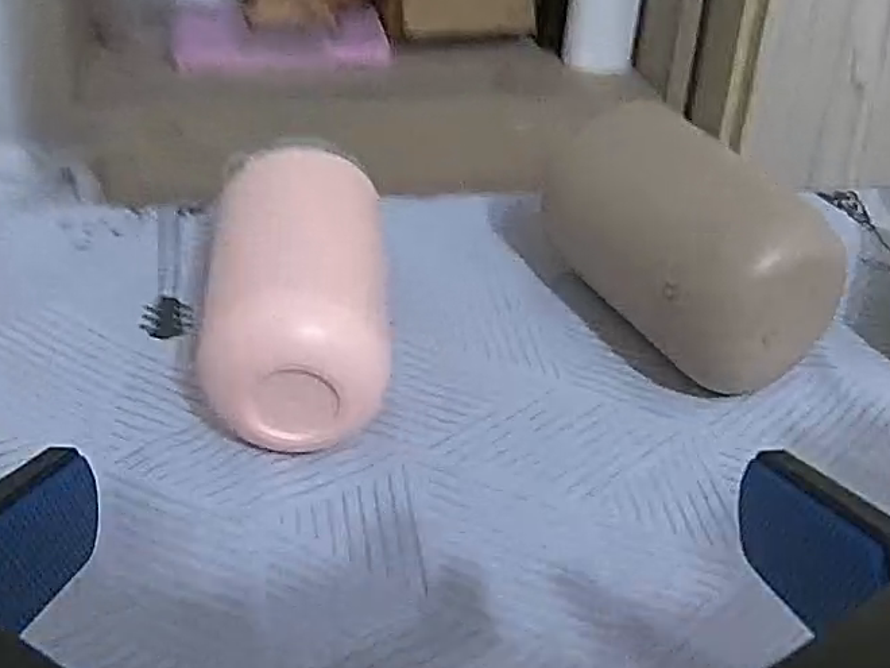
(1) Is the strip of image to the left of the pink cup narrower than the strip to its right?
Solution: yes
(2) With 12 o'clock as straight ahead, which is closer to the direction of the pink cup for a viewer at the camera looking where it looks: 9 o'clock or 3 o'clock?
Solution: 9 o'clock
